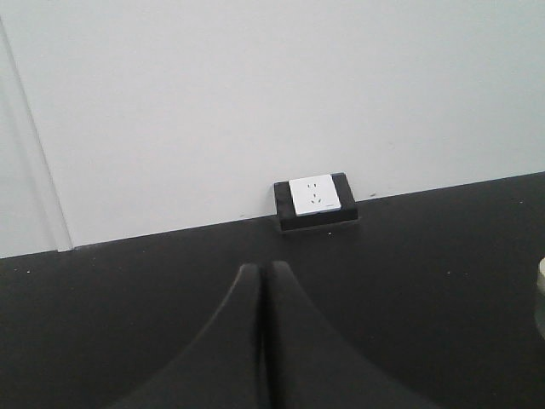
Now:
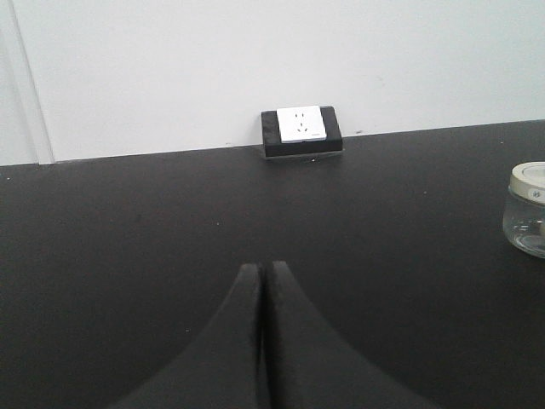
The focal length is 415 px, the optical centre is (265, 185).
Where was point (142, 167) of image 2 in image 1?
[159, 250]
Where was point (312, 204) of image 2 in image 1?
[333, 292]
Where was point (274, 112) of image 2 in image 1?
[286, 183]
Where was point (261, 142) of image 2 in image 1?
[275, 213]
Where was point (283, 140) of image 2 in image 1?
[298, 213]
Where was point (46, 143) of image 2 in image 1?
[64, 231]
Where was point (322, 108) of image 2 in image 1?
[334, 176]
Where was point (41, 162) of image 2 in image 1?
[60, 249]
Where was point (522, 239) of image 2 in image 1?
out of view
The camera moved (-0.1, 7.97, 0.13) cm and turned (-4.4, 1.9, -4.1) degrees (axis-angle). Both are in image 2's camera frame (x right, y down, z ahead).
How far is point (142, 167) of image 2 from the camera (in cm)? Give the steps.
Match in image 1: (159, 250)
Lens distortion: small
Corrected for the turn = (159, 250) rotated by (4.4, -1.9, 4.1) degrees = (142, 210)
Parallax in y = 210 - 167 = 43 px
Pixels from centre = 210 - 185 = 25 px
Depth = (focal length * move down - pixels from centre * move ahead) / parallax = (415 * 7.97 - 25 * 0.13) / 43 = (3307.55 - 3.25) / 43 = 3304.3 / 43 = 76.8 cm
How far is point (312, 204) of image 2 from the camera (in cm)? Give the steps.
Match in image 1: (333, 292)
Lens distortion: small
Corrected for the turn = (333, 292) rotated by (4.4, -1.9, 4.1) degrees = (311, 262)
Parallax in y = 262 - 204 = 58 px
Pixels from centre = 262 - 185 = 77 px
Depth = (focal length * move down - pixels from centre * move ahead) / parallax = (415 * 7.97 - 77 * 0.13) / 58 = (3307.55 - 10.01) / 58 = 3297.54 / 58 = 56.9 cm
